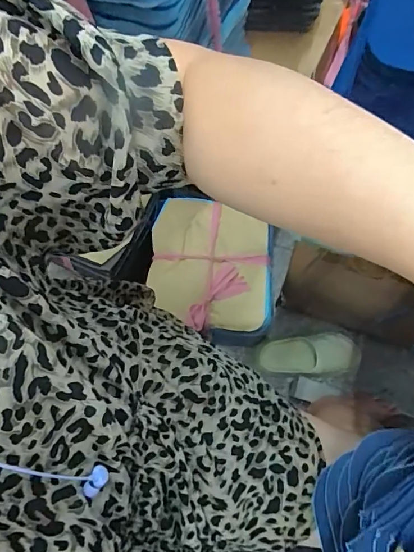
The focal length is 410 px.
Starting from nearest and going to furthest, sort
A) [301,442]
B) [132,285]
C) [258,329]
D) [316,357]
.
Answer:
[301,442]
[132,285]
[258,329]
[316,357]

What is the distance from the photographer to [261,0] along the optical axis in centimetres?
61.6

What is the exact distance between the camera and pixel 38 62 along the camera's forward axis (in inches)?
8.08

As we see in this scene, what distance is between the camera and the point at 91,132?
216 millimetres

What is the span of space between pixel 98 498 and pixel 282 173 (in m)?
0.28

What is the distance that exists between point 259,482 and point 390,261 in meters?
0.33

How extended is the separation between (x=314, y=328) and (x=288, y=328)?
0.07 metres

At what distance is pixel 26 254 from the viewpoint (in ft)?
0.98

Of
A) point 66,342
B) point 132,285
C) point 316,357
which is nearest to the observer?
point 66,342

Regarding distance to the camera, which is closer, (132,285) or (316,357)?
(132,285)

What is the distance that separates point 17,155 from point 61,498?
0.755ft

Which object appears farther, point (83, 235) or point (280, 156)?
point (83, 235)

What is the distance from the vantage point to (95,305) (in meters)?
0.43

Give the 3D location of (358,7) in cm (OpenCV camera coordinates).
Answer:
(24.7, -43.9, 65.1)

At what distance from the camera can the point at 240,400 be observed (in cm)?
45.5

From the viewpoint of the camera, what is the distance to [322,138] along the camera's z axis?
0.616ft

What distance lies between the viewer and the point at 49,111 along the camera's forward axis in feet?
0.68

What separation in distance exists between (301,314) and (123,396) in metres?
0.78

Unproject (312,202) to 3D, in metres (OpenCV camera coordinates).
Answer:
(0.051, -0.035, 0.194)

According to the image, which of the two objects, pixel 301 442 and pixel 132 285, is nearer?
pixel 301 442

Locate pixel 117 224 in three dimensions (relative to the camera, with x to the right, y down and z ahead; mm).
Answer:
(-60, -34, 270)

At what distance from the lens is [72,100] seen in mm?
210

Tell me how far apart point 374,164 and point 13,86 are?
17.5cm
